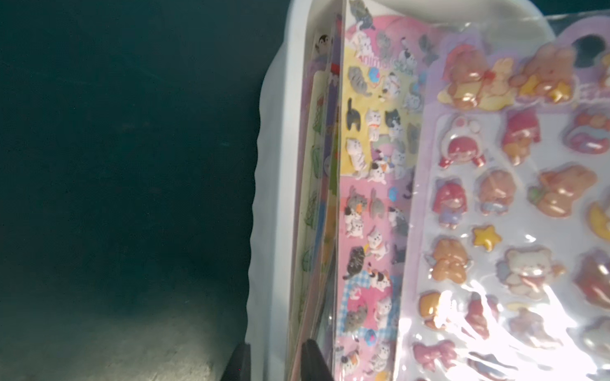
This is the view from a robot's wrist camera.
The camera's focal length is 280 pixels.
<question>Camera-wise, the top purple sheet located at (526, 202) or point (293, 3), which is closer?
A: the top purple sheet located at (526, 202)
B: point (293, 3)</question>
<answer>B: point (293, 3)</answer>
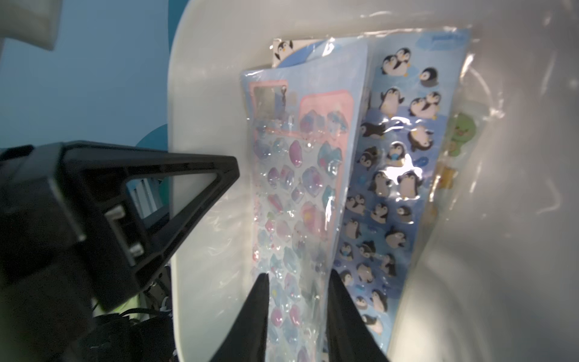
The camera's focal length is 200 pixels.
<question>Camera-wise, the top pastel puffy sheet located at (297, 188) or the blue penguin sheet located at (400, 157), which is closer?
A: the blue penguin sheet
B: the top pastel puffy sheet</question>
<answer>A: the blue penguin sheet</answer>
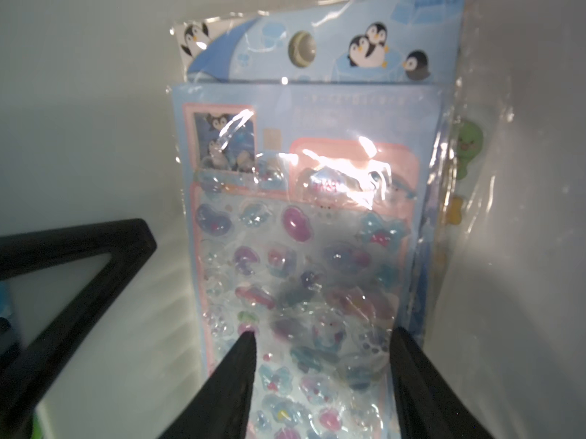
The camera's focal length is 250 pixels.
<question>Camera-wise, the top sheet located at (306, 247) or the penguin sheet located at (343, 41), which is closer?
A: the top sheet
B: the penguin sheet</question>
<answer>B: the penguin sheet</answer>
